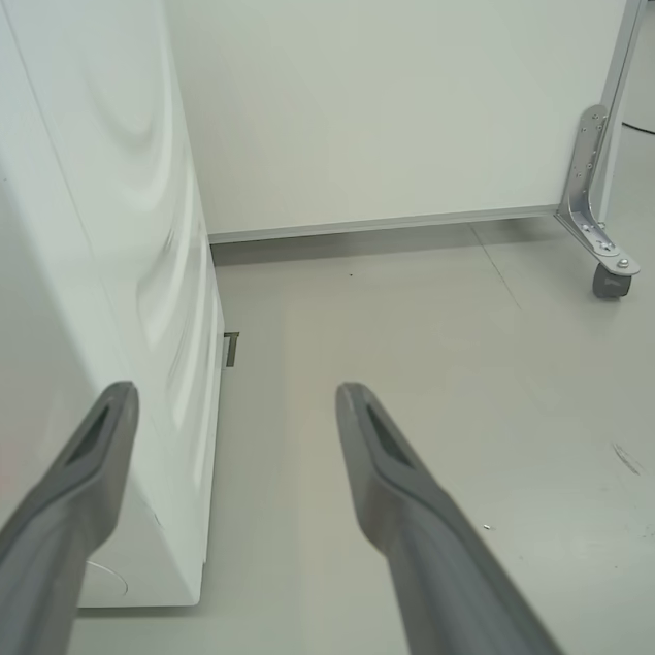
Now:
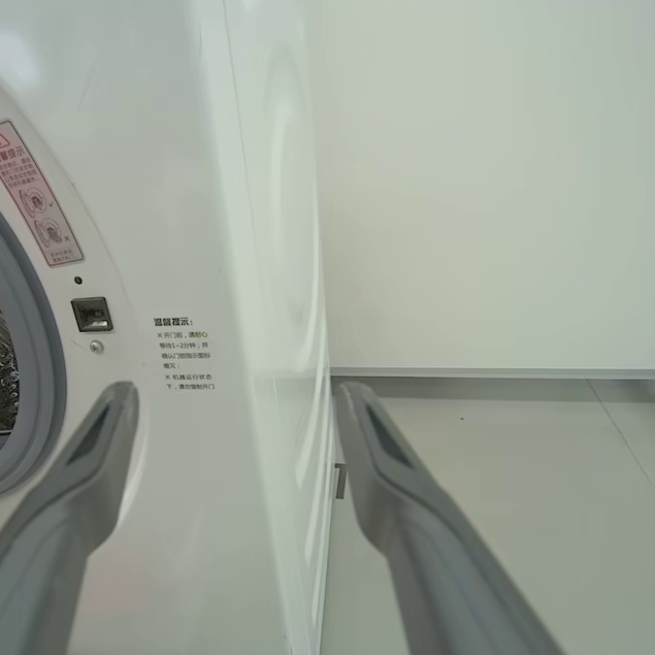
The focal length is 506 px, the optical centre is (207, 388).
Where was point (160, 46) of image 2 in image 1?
out of view
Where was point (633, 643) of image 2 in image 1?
[506, 467]
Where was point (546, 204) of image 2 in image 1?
[424, 20]
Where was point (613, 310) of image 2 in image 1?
[493, 144]
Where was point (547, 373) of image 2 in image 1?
[430, 219]
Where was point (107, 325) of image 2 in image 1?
out of view
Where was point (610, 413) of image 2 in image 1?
[490, 255]
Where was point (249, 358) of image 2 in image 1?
[1, 155]
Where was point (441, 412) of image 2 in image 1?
[330, 270]
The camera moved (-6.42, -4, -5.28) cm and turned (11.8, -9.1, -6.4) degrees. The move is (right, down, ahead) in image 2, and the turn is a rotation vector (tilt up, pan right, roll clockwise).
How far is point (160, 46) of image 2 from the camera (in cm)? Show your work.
In image 1: out of view, so can't triangulate
Depth by eye ~ 22.0 cm
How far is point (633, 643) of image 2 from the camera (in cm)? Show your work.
In image 1: (506, 467)
Lens distortion: too large to triangulate
Depth by eye ~ 55.2 cm
